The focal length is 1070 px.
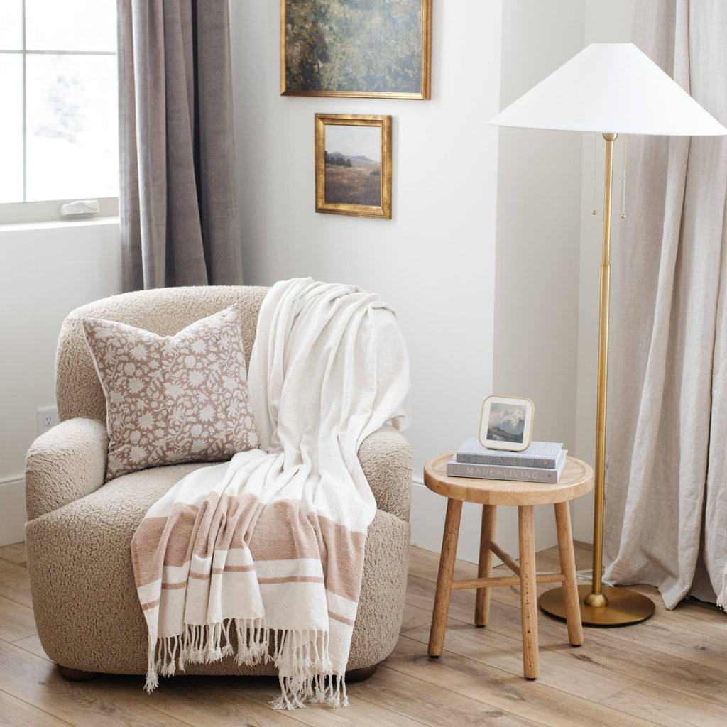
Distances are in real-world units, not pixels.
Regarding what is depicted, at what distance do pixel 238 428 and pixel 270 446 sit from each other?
13 cm

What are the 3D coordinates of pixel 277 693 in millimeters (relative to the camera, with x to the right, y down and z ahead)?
(-193, 743, 2406)

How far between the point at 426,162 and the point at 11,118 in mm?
1307

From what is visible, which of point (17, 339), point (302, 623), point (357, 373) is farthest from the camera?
point (17, 339)

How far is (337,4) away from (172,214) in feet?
2.81

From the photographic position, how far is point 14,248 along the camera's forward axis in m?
3.24

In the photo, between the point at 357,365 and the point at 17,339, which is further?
the point at 17,339

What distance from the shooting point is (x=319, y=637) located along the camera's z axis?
2.29m

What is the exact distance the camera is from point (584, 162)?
326cm

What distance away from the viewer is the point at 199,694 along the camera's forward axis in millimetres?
2400

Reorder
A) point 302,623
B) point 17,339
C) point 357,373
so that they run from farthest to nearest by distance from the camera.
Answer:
point 17,339, point 357,373, point 302,623

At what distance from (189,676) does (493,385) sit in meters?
1.21

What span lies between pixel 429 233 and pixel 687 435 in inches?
38.0

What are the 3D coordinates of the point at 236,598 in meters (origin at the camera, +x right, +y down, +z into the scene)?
(-0.27, 0.50, 2.28)

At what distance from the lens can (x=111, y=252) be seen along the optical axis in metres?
3.51

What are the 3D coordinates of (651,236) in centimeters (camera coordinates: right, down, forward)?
(81, -35, 299)

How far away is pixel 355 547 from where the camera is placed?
2.32 meters

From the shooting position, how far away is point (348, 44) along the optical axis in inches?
133

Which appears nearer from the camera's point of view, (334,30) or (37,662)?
(37,662)

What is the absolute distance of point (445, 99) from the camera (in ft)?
10.3

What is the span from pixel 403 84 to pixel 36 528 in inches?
67.2

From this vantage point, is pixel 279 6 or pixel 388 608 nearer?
pixel 388 608

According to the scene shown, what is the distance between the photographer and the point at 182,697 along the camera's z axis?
2389 mm
